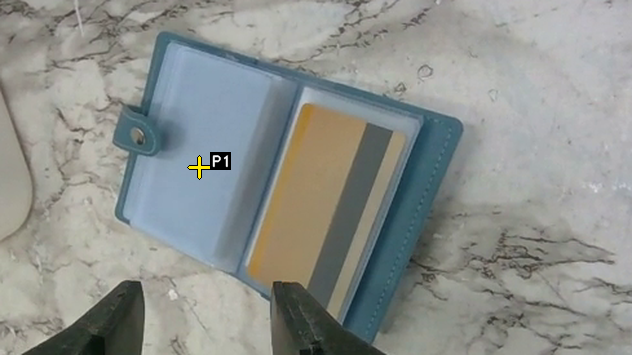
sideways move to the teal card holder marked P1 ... Left by 0.009 m.
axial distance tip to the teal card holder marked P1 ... 0.113 m.
